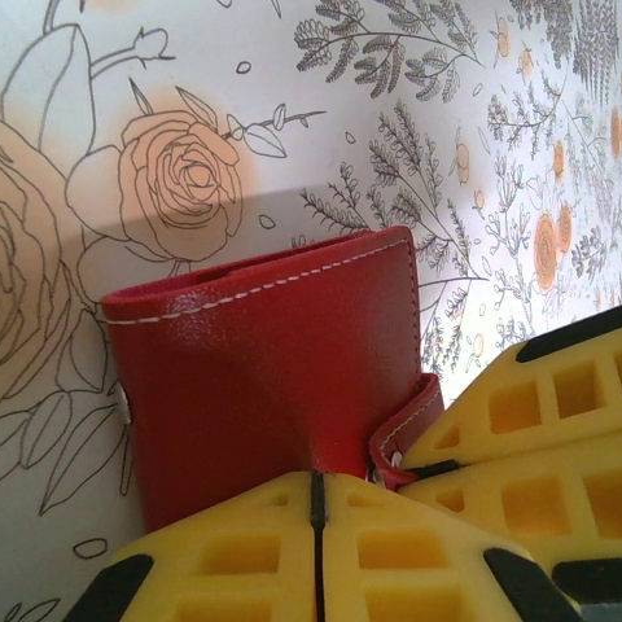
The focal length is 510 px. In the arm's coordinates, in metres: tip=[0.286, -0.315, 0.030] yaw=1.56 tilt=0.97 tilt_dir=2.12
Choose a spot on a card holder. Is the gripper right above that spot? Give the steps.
Card holder: pixel (266, 369)
Going straight down, the gripper lands at: (256, 479)
Error right in the picture ≈ -0.013 m
Error up in the picture ≈ 0.026 m
Picture right, in the arm's axes = (cos(yaw), sin(yaw)) = (cos(1.56), sin(1.56)) = (0.011, 1.000)
Picture up, in the arm's axes = (-sin(yaw), cos(yaw)) = (-1.000, 0.011)
Move = error right · picture right + error up · picture up = -0.013 · (0.011, 1.000) + 0.026 · (-1.000, 0.011) = (-0.026, -0.013) m
Goal = tip + move = (0.286, -0.315) + (-0.026, -0.013) = (0.260, -0.328) m
Distance to move = √((-0.026)² + (-0.013)²) = 0.029 m
Lined up (within 0.02 m)? 0.029 ≥ 0.02, so no
